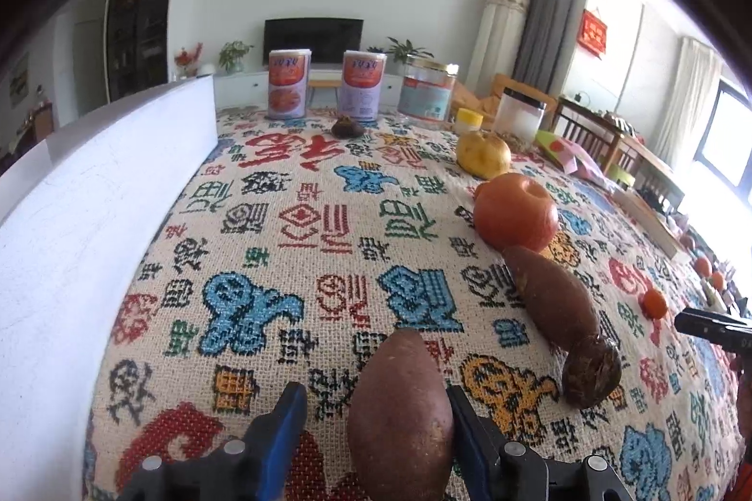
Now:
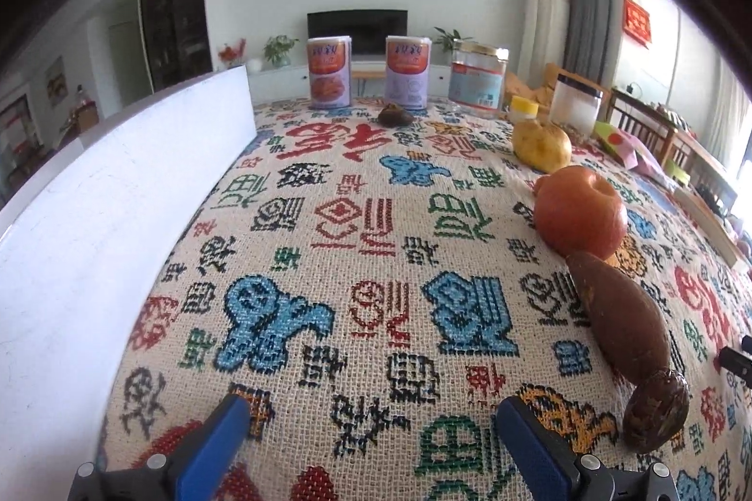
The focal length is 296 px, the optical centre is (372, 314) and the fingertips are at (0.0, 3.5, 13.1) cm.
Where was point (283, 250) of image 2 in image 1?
[253, 250]
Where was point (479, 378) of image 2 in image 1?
[431, 350]
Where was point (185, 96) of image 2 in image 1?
[162, 102]
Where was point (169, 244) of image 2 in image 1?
[143, 246]
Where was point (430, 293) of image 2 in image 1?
[384, 283]
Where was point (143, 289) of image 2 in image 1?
[121, 287]
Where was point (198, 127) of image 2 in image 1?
[171, 134]
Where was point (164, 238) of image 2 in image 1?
[141, 241]
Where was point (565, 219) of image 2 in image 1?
[500, 220]
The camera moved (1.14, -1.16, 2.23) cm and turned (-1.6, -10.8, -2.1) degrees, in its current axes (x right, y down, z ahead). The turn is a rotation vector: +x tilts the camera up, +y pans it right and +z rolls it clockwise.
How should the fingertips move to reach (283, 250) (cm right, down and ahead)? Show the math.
In image 1: (253, 250)
Lens distortion: too large to triangulate
Depth ≈ 16.6 cm
Right of the camera ≈ -5.2 cm
Down from the camera ≈ -3.7 cm
From the fingertips = (right, down, depth) - fingertips = (-5.2, -3.7, 16.6) - (0.0, 3.5, 13.1) = (-5.2, -7.2, 3.5) cm
If I closed now, would that point be between the fingertips? no
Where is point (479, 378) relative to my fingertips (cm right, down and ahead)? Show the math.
In image 1: (431, 350)
Lens distortion: too large to triangulate
Depth ≈ 11.9 cm
Right of the camera ≈ 4.6 cm
Down from the camera ≈ 2.7 cm
From the fingertips = (right, down, depth) - fingertips = (4.6, 2.7, 11.9) - (0.0, 3.5, 13.1) = (4.6, -0.8, -1.2) cm
If I closed now, would that point be between the fingertips? maybe
